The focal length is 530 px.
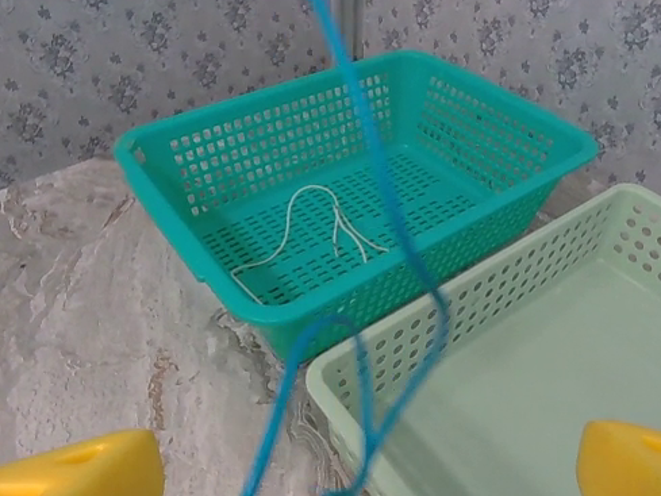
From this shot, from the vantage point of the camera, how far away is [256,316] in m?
0.31

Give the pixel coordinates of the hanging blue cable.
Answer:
[381,166]

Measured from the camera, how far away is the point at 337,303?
34.7 cm

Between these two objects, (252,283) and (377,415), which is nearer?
(377,415)

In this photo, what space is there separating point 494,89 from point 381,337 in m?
0.31

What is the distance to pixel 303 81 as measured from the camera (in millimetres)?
532

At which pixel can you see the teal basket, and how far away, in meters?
[538,149], 0.486 meters

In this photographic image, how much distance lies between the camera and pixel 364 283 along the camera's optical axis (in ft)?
1.07

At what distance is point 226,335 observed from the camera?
431mm

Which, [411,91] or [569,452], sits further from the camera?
[411,91]

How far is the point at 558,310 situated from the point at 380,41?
533 millimetres

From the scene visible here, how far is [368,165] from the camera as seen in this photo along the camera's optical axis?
1.970 feet

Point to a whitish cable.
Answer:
[337,214]

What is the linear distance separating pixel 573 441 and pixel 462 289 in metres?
0.13

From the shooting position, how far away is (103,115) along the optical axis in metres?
0.68

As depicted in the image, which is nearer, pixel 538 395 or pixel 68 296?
pixel 538 395

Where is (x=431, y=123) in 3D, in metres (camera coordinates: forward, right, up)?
(0.590, 0.115, 0.140)

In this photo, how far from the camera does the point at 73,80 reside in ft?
2.08

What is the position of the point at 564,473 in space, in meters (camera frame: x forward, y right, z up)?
(0.336, 0.154, -0.149)

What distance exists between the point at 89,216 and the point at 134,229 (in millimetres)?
54
